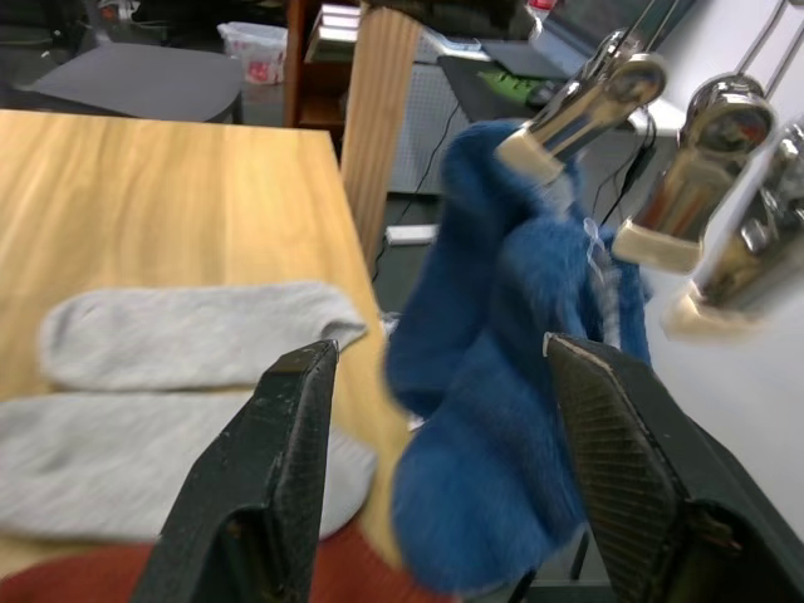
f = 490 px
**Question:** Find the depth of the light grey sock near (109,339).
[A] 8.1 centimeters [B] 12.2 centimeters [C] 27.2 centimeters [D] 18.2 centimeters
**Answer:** C

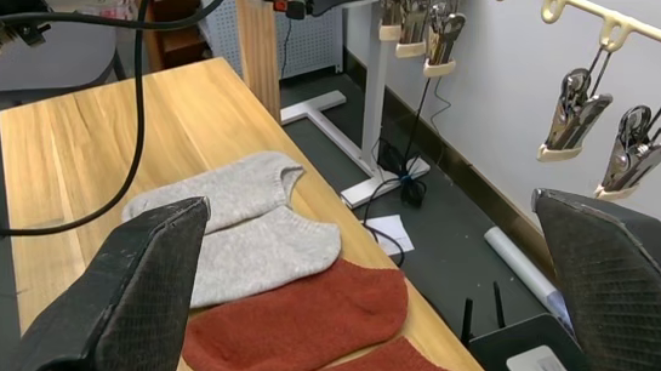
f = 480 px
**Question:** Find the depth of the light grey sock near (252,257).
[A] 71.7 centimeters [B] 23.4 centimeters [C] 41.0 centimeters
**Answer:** C

